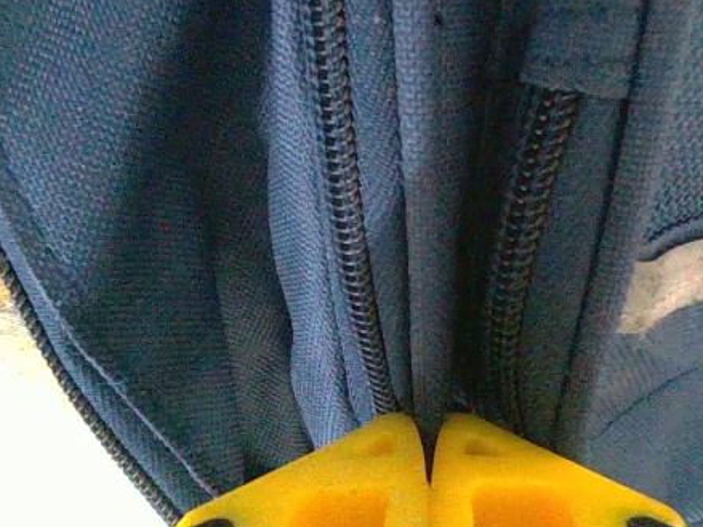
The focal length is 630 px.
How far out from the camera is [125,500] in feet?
0.539

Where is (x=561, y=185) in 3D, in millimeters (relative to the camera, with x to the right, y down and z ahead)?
(24, -9, 70)

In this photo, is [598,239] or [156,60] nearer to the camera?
[598,239]

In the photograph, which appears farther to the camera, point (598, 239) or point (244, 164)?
point (244, 164)

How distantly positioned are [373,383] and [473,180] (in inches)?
1.23

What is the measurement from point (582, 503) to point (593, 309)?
0.072 ft

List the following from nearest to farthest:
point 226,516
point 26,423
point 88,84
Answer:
1. point 226,516
2. point 88,84
3. point 26,423

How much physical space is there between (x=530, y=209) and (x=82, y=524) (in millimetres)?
139

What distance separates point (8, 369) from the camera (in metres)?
0.138

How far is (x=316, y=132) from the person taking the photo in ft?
0.241

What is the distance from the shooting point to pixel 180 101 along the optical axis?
0.096 metres

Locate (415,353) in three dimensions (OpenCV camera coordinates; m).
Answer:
(0.009, 0.012, 0.084)

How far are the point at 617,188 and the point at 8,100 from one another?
0.079 meters

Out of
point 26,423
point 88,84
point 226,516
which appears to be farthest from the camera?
point 26,423

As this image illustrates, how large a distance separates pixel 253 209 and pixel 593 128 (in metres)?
0.059

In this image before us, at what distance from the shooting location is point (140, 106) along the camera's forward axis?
93 millimetres

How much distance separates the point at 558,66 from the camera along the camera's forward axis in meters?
0.065

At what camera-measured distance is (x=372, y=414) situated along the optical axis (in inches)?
3.63

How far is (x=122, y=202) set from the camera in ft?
0.319

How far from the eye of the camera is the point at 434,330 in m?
0.082

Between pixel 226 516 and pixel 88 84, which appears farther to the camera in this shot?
pixel 88 84

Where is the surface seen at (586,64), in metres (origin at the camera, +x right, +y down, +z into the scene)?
(0.025, -0.021, 0.063)
